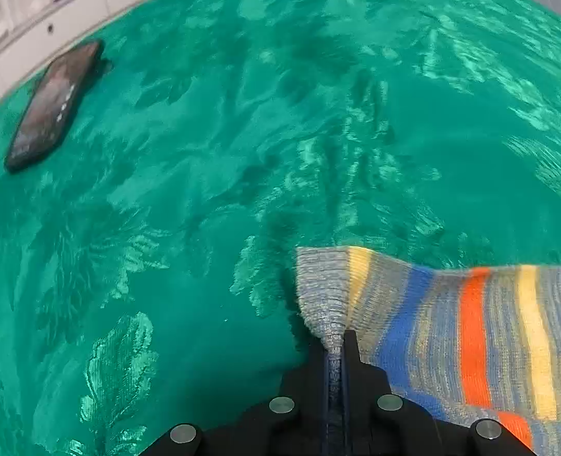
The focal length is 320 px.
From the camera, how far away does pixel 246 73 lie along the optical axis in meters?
0.19

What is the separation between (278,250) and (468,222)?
0.08 metres

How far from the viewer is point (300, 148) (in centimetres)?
14.9

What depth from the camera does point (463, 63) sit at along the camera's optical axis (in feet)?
0.62

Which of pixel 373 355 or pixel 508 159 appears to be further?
pixel 508 159

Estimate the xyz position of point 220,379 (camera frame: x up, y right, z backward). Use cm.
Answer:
(-5.1, -2.2, -9.8)

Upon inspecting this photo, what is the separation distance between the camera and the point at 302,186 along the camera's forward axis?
137 millimetres

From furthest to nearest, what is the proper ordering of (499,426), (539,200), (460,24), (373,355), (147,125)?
1. (460,24)
2. (147,125)
3. (539,200)
4. (373,355)
5. (499,426)

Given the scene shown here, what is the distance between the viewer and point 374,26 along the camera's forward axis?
0.22 metres

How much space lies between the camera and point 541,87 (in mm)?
180

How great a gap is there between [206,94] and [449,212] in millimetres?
158

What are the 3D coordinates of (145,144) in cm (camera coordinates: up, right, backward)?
(4.9, -7.9, -16.8)

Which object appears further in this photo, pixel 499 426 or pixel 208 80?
pixel 208 80

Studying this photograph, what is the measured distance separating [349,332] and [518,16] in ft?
1.86

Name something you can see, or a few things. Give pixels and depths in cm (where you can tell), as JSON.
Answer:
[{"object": "bedspread", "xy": [230, 148], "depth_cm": 15.5}, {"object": "black phone", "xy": [56, 105]}]

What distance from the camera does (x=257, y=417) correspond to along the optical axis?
6.3 cm

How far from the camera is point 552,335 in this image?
82mm

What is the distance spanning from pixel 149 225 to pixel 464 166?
0.501 ft
